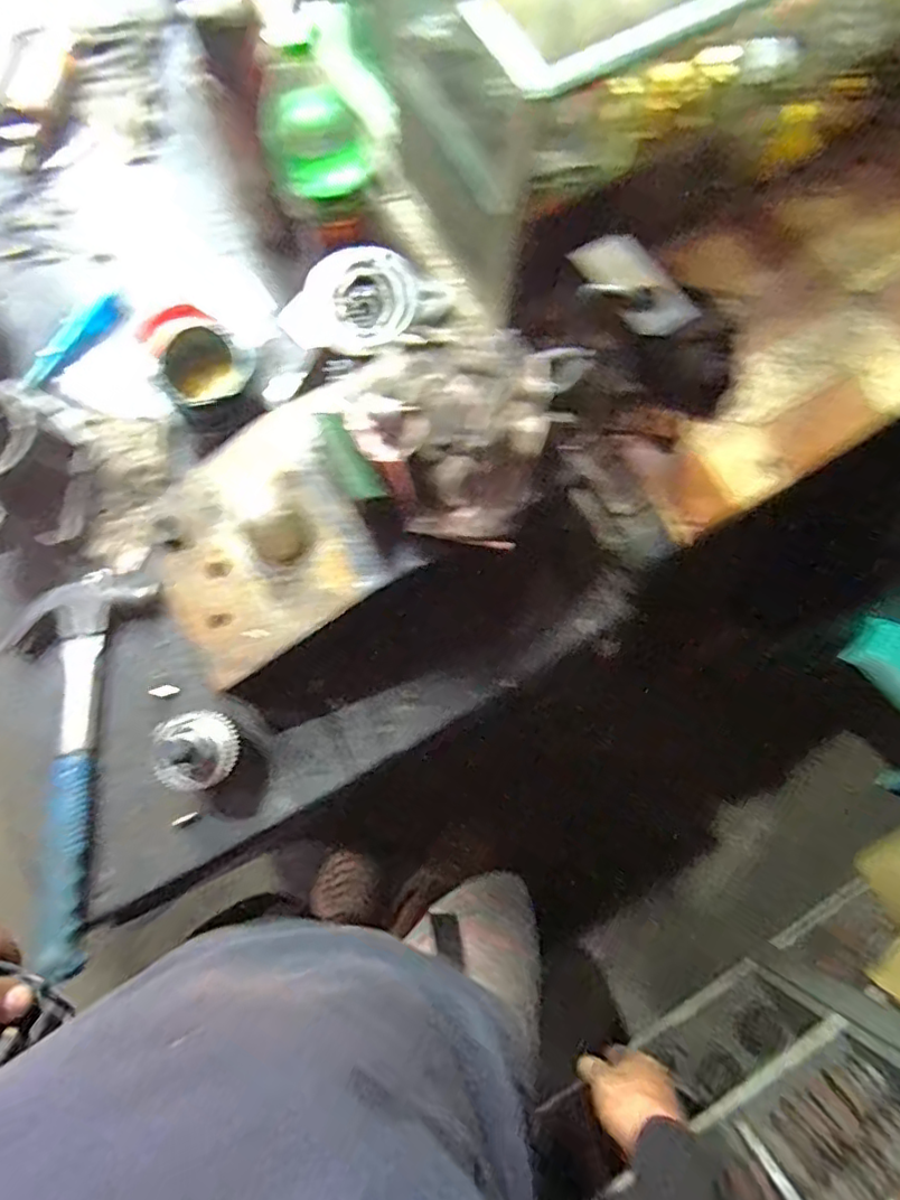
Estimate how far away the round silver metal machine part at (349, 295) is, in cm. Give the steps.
Opposite edges: (282, 309), (418, 309)
Real size ~ 12.2 cm
Size in pixels = 418 - 282 = 136 px
Focal length ~ 650 px
Distance = focal length * real size / size in pixels = 650 * 12.2 / 136 = 58.3 cm
